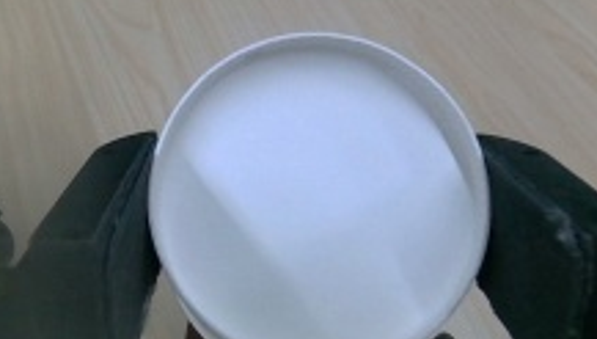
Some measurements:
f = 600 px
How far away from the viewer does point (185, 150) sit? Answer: 87 mm
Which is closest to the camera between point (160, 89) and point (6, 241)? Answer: point (6, 241)
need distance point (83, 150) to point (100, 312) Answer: 301 mm
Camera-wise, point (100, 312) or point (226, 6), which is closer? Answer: point (100, 312)
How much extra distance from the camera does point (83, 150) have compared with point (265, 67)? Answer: 258 mm
